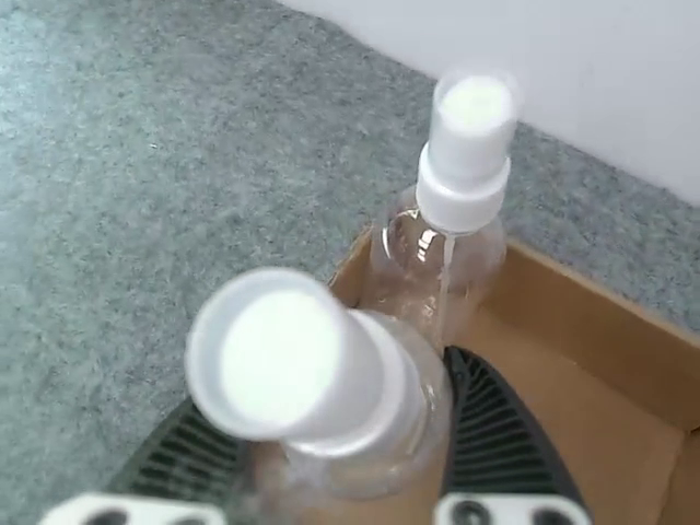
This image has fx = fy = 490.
is the camera less than 100 mm away from pixel (286, 178)
Yes or no?
no
Is pixel (91, 338) further back in the scene than pixel (176, 447)? Yes or no?
yes
Compared with pixel (153, 18), is pixel (242, 488) farther from the camera? Yes or no?
no
Estimate how far pixel (562, 354) lies from pixel (242, 488) in the physical scene.
about 184 mm
Pixel (153, 18) is how far from pixel (286, 178)?
about 166 mm
From where this photo was taken, how far away is pixel (562, 354)?
about 231 mm
Find the distance between pixel (156, 127) and the camera.
about 287 mm
